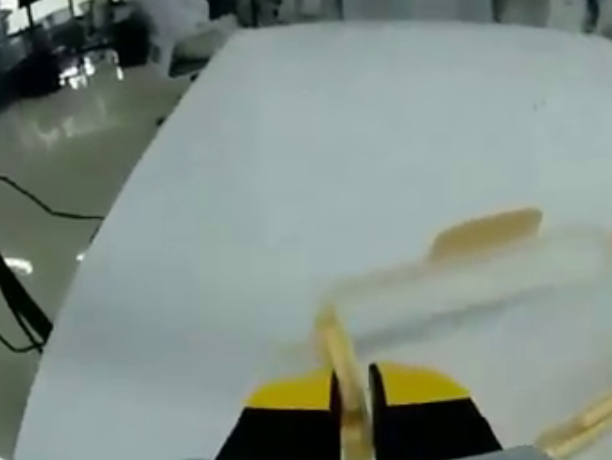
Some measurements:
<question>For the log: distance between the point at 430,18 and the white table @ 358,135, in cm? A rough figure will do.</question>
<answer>Best guess: 74 centimeters.</answer>
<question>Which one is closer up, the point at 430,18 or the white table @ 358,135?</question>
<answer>The white table @ 358,135.</answer>
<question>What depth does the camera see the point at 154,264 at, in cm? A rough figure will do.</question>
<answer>Close to 29 centimeters.</answer>
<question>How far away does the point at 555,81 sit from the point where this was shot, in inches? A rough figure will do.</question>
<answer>Close to 20 inches.</answer>
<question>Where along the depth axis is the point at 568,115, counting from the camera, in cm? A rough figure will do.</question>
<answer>That's 41 centimeters.</answer>
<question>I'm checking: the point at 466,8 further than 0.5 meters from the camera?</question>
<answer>yes</answer>
